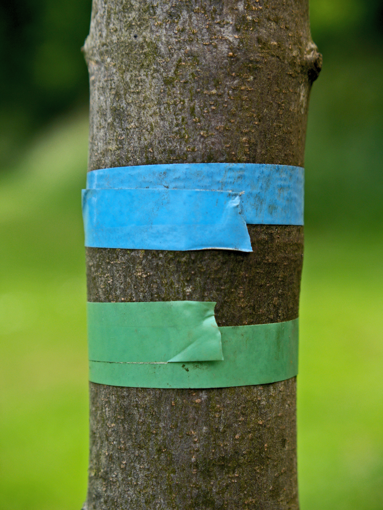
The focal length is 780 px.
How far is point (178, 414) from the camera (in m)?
0.32
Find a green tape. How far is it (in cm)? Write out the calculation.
Pixel: (236, 347)
Opposite edges: (89, 341), (296, 356)
Size in pixels = sqrt((296 - 89)^2 + (356 - 341)^2) = 208 px
Physical size ≈ 8.6 cm
Depth = focal length * physical size / size in pixels = 780 * 8.6 / 208 = 32.2 cm
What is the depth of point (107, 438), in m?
0.34
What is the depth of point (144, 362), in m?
0.32
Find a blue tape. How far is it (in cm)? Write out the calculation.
Pixel: (247, 178)
Opposite edges: (88, 172), (302, 196)
Size in pixels = sqrt((302 - 88)^2 + (196 - 172)^2) = 215 px
Physical size ≈ 9.0 cm
Depth = focal length * physical size / size in pixels = 780 * 9.0 / 215 = 32.7 cm
